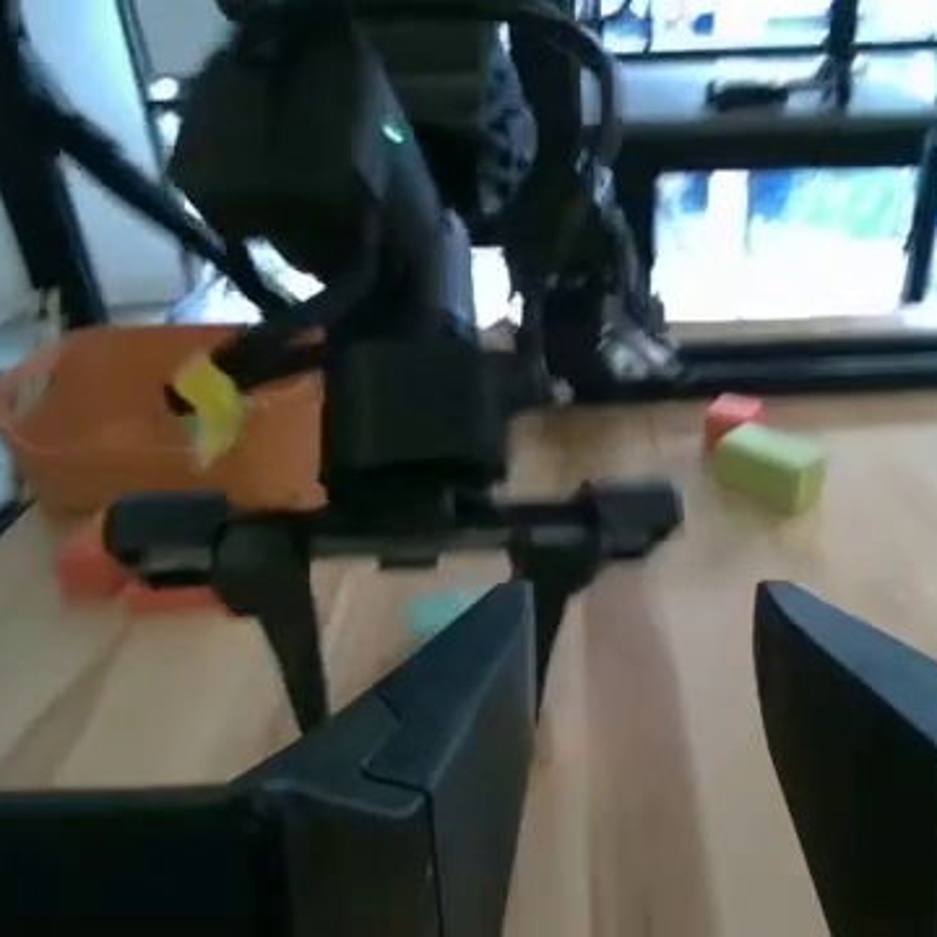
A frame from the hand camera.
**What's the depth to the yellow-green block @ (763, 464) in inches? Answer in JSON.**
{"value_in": 20.3}

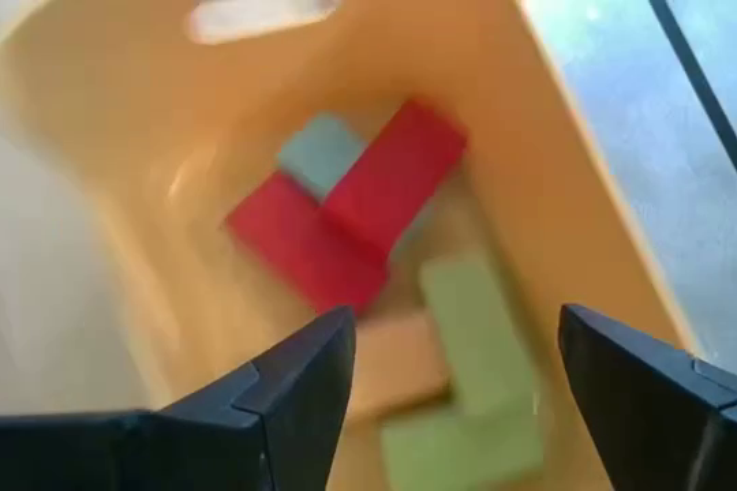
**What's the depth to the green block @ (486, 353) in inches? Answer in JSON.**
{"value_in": 6.7}

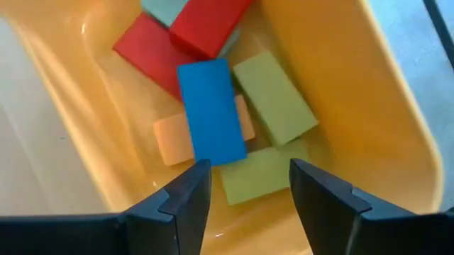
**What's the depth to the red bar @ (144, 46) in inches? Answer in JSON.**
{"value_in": 5.8}

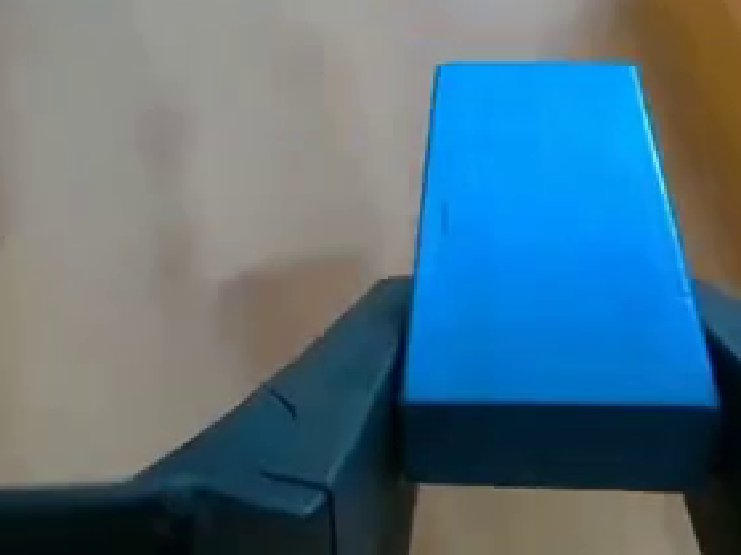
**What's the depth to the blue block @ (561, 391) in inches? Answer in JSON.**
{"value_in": 3.1}

